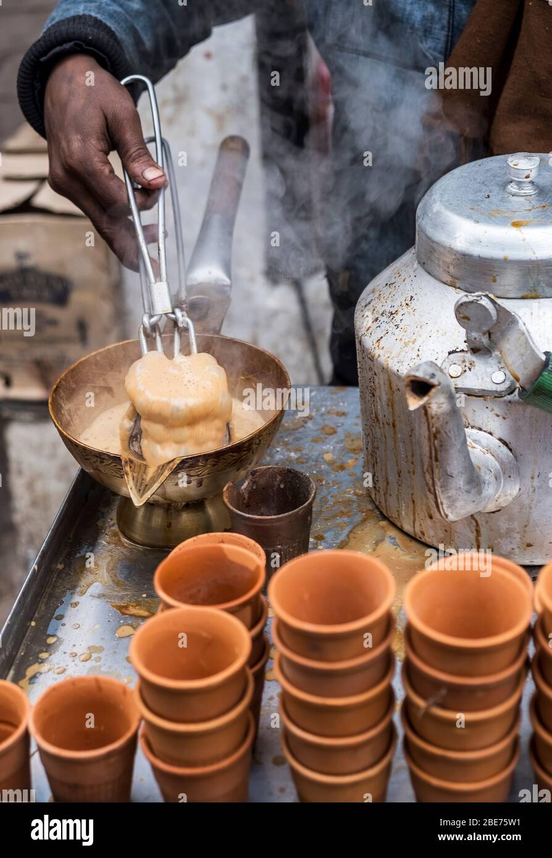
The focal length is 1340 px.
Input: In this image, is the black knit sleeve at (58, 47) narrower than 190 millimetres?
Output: Yes.
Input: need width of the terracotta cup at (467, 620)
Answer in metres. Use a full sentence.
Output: The true width of the terracotta cup at (467, 620) is 0.07 metres.
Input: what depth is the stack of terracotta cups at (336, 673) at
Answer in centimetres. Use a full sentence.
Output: The camera is separated from the stack of terracotta cups at (336, 673) by 71 centimetres.
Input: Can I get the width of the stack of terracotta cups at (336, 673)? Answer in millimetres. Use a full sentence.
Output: The span of the stack of terracotta cups at (336, 673) from edge to edge is 63 millimetres.
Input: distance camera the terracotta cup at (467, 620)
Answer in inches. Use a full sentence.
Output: The terracotta cup at (467, 620) has a depth from the camera of 29 inches.
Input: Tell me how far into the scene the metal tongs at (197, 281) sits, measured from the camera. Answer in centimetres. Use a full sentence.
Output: Measured from the camera, the metal tongs at (197, 281) is 104 centimetres away.
